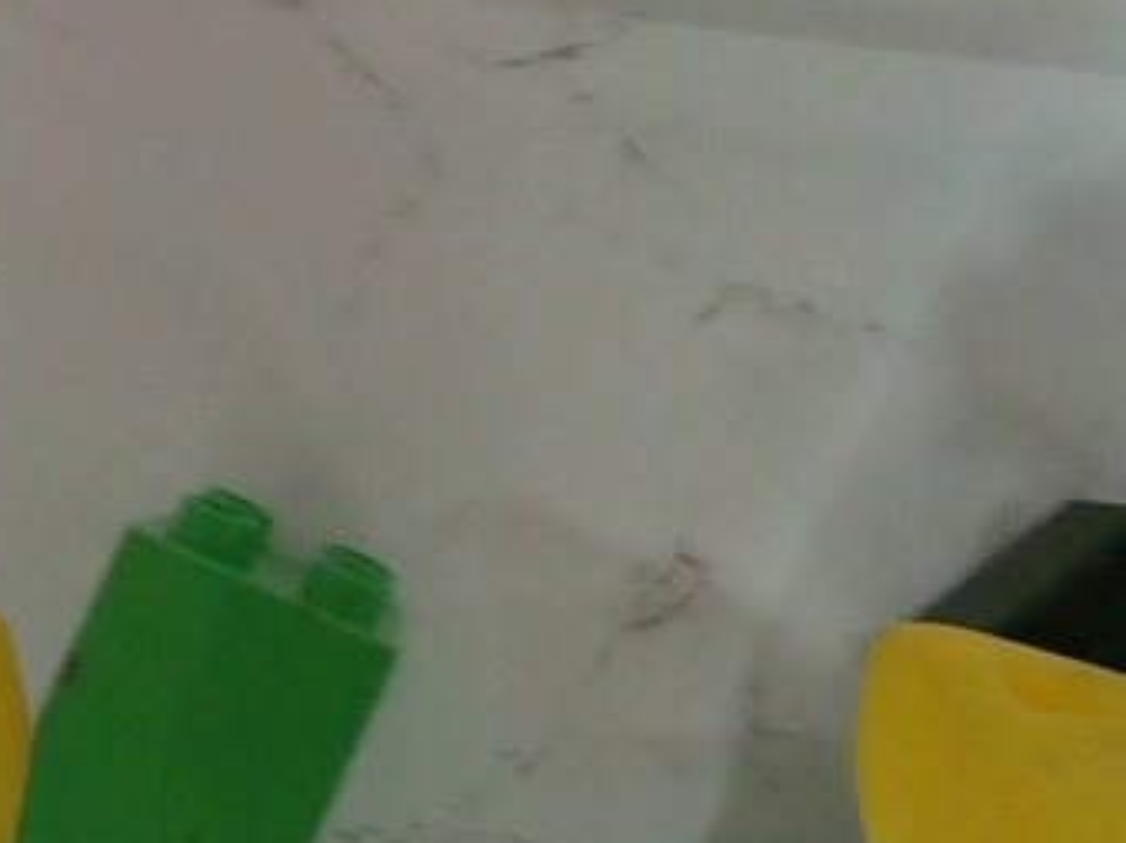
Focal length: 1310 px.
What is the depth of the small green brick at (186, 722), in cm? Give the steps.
Real size: about 3.1 cm
Edges: (64, 667), (337, 791)
Size in pixels = sqrt((337 - 64)^2 + (791 - 667)^2) = 300 px
Depth = focal length * real size / size in pixels = 1310 * 3.1 / 300 = 13.5 cm
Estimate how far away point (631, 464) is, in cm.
16.8
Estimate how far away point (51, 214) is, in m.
0.170
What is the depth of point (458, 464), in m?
0.168
